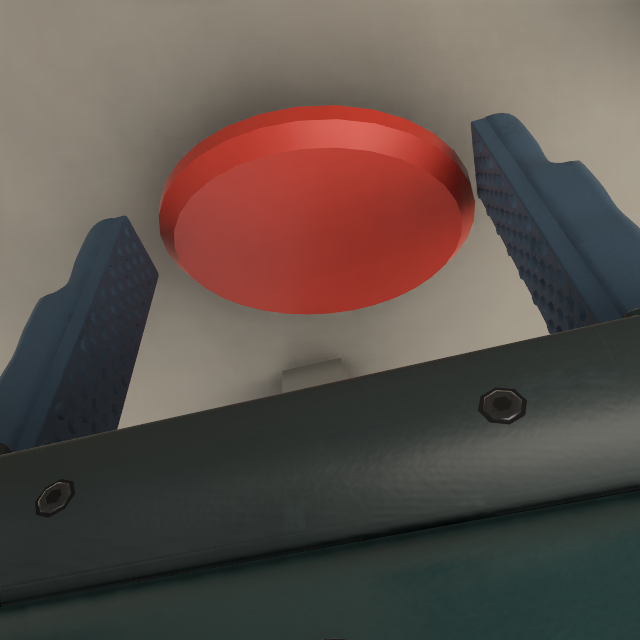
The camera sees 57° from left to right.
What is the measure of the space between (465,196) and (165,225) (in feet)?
0.25

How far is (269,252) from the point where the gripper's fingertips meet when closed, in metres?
0.02

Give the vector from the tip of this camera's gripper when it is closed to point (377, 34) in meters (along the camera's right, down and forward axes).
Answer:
(0.019, -0.045, 0.003)

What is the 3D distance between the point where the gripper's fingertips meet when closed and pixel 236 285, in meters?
0.04

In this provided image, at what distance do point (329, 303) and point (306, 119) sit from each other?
0.240ft

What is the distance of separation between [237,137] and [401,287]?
0.244 ft

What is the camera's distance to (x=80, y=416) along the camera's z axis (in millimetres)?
108

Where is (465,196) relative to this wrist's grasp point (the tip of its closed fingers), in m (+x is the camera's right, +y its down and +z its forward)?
(0.040, -0.001, -0.005)

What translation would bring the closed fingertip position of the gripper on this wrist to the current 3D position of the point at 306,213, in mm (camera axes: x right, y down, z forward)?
(1, 4, -6)

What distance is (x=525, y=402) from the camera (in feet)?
0.20

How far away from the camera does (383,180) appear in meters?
0.13

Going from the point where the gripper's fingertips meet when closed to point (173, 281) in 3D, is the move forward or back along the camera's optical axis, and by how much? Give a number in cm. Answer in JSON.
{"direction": "forward", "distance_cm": 5.1}

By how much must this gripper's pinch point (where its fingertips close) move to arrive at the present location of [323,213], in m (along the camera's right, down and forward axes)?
(0.005, 0.004, -0.006)

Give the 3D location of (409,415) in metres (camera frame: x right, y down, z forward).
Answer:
(0.009, 0.010, 0.062)

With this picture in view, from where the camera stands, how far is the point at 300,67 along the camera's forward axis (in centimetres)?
15.7

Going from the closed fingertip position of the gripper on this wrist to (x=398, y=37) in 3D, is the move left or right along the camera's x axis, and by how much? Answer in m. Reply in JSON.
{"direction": "right", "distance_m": 0.025}

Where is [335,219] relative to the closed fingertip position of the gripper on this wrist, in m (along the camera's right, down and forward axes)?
(0.008, 0.005, -0.003)

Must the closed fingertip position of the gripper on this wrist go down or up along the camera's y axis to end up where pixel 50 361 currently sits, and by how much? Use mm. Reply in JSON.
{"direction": "down", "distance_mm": 38}

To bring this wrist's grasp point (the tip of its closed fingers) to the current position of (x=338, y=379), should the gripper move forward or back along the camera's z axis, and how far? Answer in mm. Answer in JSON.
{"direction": "forward", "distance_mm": 71}

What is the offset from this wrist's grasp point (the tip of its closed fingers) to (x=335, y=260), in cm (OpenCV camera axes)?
(0.9, 1.3, 1.3)
